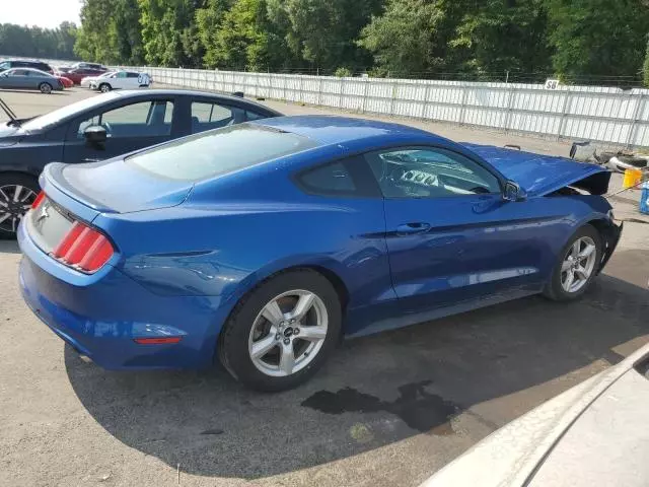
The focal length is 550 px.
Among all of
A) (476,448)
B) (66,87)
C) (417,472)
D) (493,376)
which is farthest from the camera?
(66,87)

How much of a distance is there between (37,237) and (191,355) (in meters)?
1.12

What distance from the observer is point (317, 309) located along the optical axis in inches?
123

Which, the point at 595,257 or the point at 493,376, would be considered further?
the point at 595,257

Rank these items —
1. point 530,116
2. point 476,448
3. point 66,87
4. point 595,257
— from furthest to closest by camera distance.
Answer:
point 66,87 → point 530,116 → point 595,257 → point 476,448

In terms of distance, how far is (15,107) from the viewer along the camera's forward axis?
2072cm

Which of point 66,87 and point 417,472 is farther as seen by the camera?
point 66,87

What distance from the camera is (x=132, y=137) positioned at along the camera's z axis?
19.2 feet

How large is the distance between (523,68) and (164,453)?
35.3 meters

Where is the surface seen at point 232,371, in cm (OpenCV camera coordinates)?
(-49, 68, 292)

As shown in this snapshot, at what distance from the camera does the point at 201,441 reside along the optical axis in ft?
8.80

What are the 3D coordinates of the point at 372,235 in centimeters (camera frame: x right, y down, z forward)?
(28, -4, 320)

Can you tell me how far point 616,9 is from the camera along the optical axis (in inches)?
1032

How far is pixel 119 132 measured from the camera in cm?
584

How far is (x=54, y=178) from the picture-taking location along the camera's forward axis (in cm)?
328

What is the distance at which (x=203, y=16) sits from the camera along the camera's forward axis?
6253 cm

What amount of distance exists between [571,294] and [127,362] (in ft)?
12.1

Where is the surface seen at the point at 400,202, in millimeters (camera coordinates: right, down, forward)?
(462, -251, 3371)

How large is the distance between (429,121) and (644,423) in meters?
23.2

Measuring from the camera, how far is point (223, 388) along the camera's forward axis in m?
3.14

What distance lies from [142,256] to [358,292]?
1258 millimetres

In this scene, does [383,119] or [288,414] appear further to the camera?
[383,119]

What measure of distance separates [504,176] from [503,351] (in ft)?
4.58
